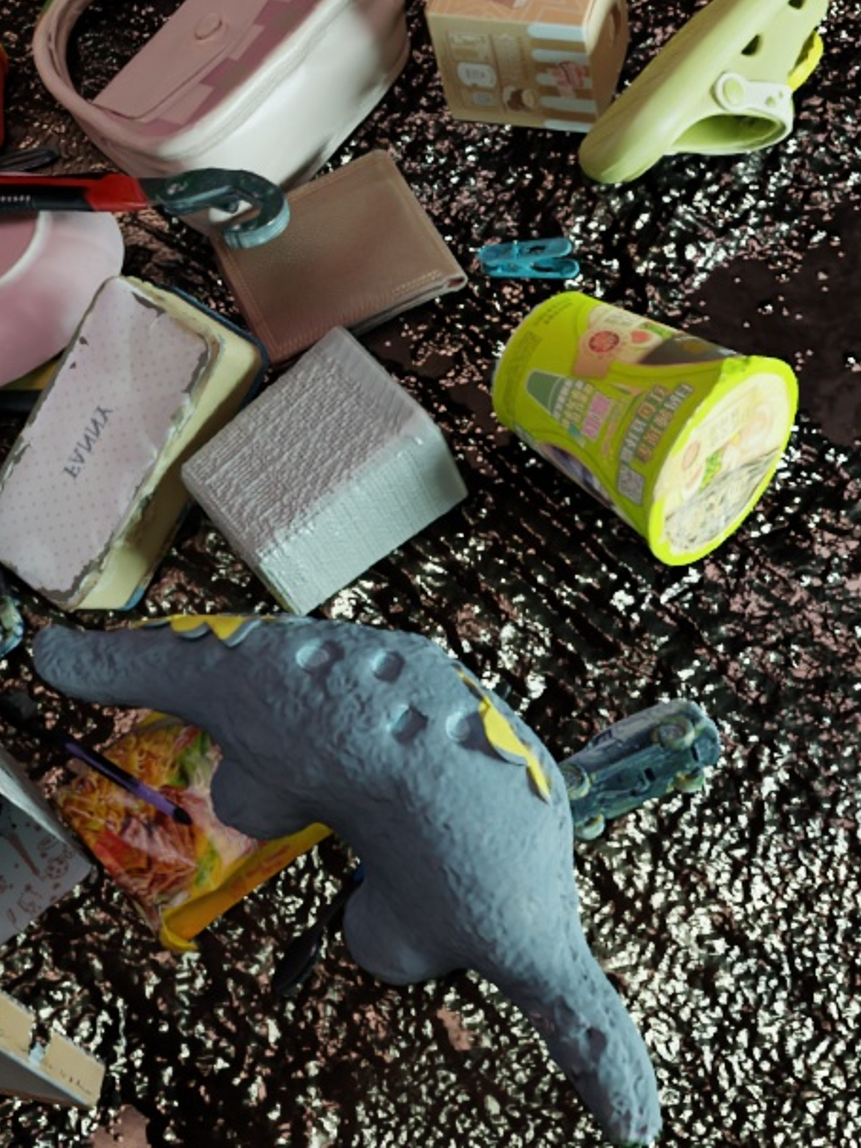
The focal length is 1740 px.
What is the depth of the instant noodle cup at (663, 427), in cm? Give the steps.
Edge pixels: (503, 350), (769, 483)
Physical span ≈ 14.9 cm
Span in pixels = sqrt((769 - 503)^2 + (483 - 350)^2) = 297 px
Depth = focal length * physical span / span in pixels = 1740 * 14.9 / 297 = 87.3 cm
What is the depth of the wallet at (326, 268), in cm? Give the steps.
Edge pixels: (240, 309), (428, 215)
Physical span ≈ 12.1 cm
Span in pixels = sqrt((428 - 240)^2 + (309 - 215)^2) = 210 px
Depth = focal length * physical span / span in pixels = 1740 * 12.1 / 210 = 100.3 cm
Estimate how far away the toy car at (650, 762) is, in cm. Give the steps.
Edge pixels: (568, 796), (716, 726)
Physical span ≈ 7.7 cm
Span in pixels = sqrt((716 - 568)^2 + (796 - 726)^2) = 164 px
Depth = focal length * physical span / span in pixels = 1740 * 7.7 / 164 = 81.7 cm
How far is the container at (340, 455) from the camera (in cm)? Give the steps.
Edge pixels: (236, 553), (414, 397)
Physical span ≈ 12.3 cm
Span in pixels = sqrt((414 - 236)^2 + (553 - 397)^2) = 237 px
Depth = focal length * physical span / span in pixels = 1740 * 12.3 / 237 = 90.3 cm
